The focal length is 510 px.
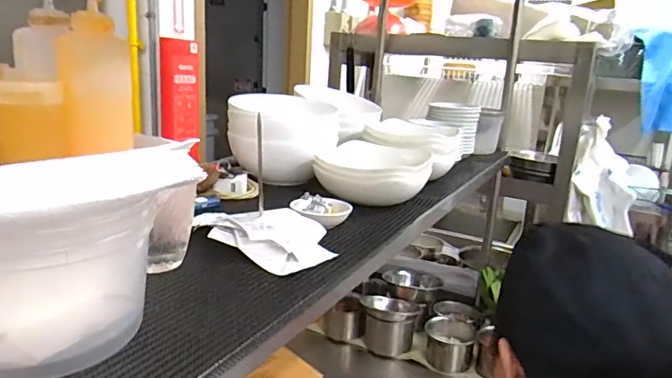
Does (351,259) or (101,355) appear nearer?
(101,355)

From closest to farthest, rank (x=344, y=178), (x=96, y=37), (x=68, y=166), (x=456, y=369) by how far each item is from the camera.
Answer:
1. (x=68, y=166)
2. (x=96, y=37)
3. (x=344, y=178)
4. (x=456, y=369)

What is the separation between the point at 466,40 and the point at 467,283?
0.639 metres

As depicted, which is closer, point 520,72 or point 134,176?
point 134,176

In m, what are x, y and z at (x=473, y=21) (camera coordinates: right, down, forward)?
(0.350, -0.428, 1.300)

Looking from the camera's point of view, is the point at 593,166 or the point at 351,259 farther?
the point at 593,166

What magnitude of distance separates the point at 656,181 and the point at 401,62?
4.135 feet

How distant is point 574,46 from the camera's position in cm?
118.8

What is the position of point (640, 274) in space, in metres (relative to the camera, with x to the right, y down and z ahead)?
(0.251, 0.070, 0.421)

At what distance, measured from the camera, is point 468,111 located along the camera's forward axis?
1092mm

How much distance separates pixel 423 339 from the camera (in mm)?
1306

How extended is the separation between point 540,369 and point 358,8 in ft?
7.430

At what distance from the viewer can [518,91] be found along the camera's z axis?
220.8 centimetres

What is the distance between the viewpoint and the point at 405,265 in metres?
1.497

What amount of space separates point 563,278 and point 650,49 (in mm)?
1699

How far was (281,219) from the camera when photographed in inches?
21.53

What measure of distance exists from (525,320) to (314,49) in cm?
215.8

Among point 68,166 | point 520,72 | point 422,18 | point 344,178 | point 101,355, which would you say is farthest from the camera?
point 422,18

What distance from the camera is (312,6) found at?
93.74 inches

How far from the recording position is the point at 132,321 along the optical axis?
0.353 meters

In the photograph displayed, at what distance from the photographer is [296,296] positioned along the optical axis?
1.395 feet

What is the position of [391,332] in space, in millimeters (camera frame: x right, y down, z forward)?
(138, 359, 1277)

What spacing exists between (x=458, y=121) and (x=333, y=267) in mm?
666
